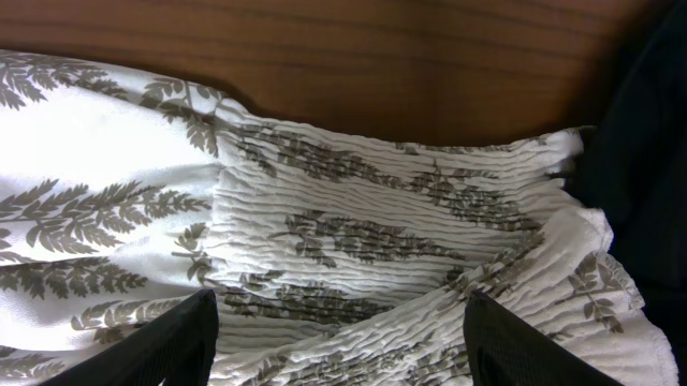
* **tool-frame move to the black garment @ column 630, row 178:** Right by 14.6 cm / up by 0.5 cm / forward by 9.0 cm
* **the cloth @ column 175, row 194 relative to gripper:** Left by 7.1 cm / up by 0.8 cm / forward by 6.3 cm
